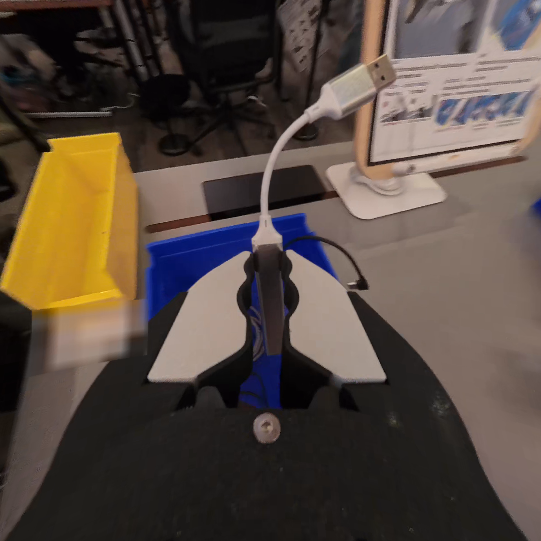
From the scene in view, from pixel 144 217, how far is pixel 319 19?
5.660ft

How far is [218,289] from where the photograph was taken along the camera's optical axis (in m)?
0.095

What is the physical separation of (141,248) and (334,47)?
143.73 inches

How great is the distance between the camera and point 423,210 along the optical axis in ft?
1.544

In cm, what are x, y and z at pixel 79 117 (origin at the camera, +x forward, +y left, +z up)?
(189.3, 159.2, 127.3)

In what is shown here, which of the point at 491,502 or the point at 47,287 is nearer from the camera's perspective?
the point at 491,502

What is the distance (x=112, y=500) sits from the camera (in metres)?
0.040

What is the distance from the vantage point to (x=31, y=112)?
181.1 centimetres

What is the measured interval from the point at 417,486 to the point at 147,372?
6.6cm

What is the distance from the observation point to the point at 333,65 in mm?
2486

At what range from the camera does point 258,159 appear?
0.534m

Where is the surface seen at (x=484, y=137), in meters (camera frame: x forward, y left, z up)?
(0.348, -0.328, 0.204)

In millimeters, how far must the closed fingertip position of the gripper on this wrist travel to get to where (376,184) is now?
447

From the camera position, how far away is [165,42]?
2.581 m

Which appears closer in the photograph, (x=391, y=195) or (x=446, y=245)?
(x=446, y=245)

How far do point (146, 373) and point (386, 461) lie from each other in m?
0.061

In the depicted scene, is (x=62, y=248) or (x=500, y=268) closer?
(x=62, y=248)

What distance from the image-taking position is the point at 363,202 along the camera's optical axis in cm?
47.1

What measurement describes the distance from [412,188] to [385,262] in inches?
8.38

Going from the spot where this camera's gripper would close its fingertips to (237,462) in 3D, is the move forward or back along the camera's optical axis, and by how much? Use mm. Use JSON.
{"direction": "back", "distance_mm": 99}

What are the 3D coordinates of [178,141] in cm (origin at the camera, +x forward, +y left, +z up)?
(168.4, 68.5, 95.9)

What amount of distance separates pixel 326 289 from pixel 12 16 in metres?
2.552

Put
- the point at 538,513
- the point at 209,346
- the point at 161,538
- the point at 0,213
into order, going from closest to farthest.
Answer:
the point at 161,538 → the point at 209,346 → the point at 538,513 → the point at 0,213

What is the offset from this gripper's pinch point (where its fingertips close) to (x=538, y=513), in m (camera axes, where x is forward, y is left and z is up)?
(0.106, -0.296, -0.277)

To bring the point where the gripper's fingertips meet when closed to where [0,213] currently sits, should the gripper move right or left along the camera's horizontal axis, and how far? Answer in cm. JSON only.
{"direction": "left", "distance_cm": 153.6}

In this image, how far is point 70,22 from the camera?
1442 millimetres

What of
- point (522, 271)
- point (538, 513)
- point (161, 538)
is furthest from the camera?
point (522, 271)
